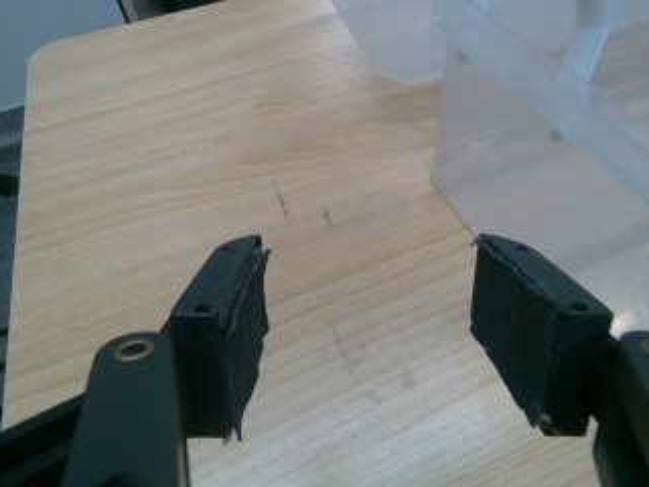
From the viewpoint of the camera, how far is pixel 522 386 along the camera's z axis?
0.08 m

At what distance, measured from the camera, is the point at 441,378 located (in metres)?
0.18

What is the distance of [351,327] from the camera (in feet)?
0.66

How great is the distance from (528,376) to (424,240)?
0.15m

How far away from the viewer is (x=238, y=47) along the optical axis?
1.192 ft

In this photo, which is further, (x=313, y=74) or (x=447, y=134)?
(x=313, y=74)

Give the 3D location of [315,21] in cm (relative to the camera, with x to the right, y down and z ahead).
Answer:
(-0.8, -19.5, 38.3)

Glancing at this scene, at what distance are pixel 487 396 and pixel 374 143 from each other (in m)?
0.17

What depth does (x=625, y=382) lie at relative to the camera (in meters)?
0.06

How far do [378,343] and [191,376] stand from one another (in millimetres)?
132

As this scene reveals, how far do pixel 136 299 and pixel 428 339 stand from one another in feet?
0.47

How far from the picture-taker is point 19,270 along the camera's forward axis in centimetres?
23.4

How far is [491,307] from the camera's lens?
9.5cm

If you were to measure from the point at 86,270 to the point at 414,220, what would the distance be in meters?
0.18

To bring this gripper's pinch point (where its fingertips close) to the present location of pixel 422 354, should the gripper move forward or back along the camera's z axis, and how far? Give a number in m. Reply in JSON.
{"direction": "forward", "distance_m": 0.078}

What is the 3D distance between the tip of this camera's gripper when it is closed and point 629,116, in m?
0.09

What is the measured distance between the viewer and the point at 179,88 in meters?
0.33

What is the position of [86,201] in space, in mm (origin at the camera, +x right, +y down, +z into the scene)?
(-143, -25, 262)

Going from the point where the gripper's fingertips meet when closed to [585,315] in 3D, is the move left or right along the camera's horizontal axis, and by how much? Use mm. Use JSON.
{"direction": "right", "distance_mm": 32}

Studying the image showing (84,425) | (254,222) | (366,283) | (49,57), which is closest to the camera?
(84,425)

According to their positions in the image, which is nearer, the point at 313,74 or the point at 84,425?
the point at 84,425

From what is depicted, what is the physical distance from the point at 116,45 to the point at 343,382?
355 mm

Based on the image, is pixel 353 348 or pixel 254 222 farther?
pixel 254 222

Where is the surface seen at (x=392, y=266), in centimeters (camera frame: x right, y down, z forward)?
(3.4, 1.2, 22.0)

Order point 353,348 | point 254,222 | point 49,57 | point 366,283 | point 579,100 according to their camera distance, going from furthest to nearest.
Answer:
point 49,57
point 254,222
point 366,283
point 353,348
point 579,100

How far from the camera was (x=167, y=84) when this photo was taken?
337 millimetres

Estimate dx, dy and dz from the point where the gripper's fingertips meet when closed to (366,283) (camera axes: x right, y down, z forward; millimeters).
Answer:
(10, 13, 103)
